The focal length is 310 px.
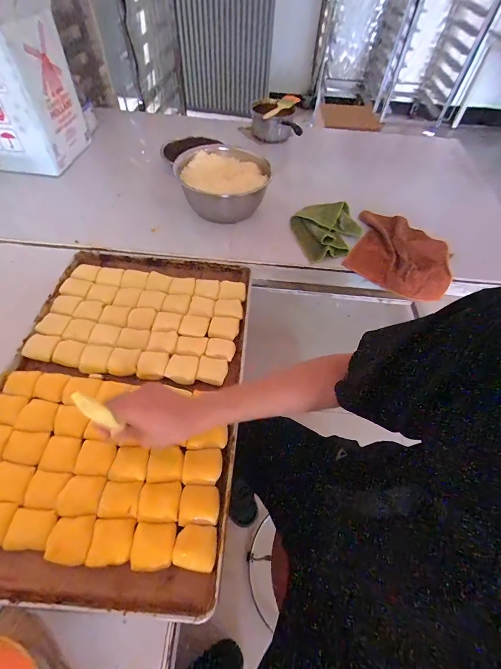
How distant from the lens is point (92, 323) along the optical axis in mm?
601

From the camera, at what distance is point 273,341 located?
1480 mm

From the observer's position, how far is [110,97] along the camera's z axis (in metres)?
1.797

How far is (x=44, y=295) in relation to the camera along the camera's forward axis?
2.393 feet

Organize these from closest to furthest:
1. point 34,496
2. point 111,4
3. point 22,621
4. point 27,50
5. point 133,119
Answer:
point 22,621 < point 34,496 < point 27,50 < point 111,4 < point 133,119

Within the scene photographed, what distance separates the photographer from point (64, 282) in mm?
652

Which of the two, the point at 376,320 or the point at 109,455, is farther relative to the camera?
the point at 376,320

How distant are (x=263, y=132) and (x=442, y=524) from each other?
1.204 meters

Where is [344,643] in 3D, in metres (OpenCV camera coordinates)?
(0.124, 0.408, 0.417)

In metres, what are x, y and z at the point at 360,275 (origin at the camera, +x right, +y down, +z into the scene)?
(0.271, -0.146, 0.770)

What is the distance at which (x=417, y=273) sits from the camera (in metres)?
0.749

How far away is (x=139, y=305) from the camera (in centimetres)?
63.6

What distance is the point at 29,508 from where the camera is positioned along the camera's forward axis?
0.429 meters

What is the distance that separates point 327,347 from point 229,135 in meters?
1.000

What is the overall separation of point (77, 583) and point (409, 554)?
0.446 metres

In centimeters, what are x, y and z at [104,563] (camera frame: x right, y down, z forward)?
(-18.3, 28.8, 39.6)

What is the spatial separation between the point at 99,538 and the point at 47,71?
1088mm

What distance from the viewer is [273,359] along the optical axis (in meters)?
1.486

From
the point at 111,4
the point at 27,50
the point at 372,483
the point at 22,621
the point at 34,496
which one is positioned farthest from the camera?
the point at 111,4

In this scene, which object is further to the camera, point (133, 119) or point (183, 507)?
point (133, 119)

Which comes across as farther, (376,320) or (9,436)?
(376,320)

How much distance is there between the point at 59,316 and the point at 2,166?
65.7 centimetres

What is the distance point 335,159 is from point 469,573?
140.0 centimetres
